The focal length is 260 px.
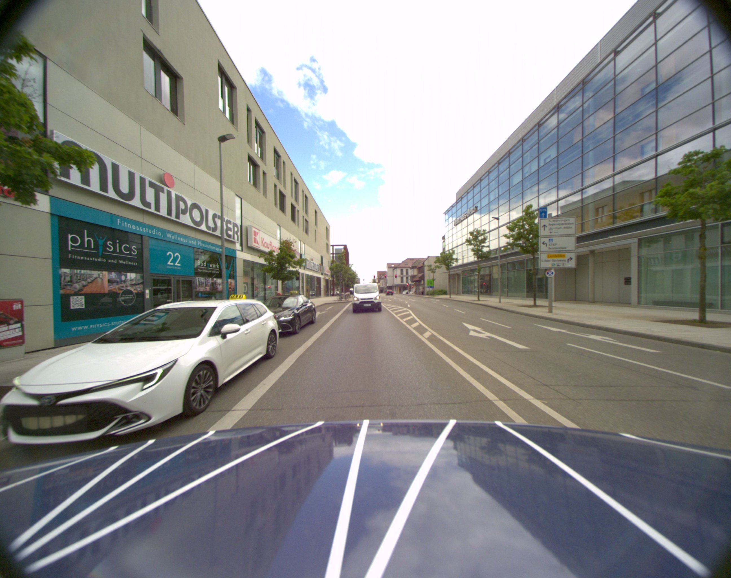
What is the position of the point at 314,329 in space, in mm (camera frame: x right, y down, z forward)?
(-2265, 1641, 11118)

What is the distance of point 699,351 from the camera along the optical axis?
6687 mm

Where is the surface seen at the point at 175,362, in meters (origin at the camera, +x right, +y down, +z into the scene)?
(-2.38, 0.87, 3.18)

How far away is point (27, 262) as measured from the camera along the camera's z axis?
6450 millimetres

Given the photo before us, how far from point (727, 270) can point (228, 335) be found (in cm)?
2058

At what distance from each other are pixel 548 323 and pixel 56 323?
1827 centimetres

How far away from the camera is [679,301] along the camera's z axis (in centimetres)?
1379

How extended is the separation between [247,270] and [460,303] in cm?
2143

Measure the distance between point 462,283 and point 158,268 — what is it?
41.8 meters

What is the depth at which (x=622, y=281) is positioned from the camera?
1834cm

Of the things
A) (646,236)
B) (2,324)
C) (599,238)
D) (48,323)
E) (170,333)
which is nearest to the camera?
(170,333)

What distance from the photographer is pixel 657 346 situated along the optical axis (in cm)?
750

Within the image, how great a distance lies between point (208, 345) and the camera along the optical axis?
3.81 metres

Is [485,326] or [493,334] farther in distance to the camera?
[485,326]

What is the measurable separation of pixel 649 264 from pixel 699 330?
8531mm

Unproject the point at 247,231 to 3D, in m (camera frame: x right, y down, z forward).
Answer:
(-8.43, -4.25, 18.16)

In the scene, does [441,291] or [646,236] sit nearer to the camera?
[646,236]

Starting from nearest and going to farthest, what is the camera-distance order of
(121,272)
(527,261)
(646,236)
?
(121,272)
(646,236)
(527,261)

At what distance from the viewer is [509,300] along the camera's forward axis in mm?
29354

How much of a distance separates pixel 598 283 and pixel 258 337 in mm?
25288

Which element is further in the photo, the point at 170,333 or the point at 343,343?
the point at 343,343

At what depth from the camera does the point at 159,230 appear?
1060 centimetres

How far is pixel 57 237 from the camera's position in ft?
23.4
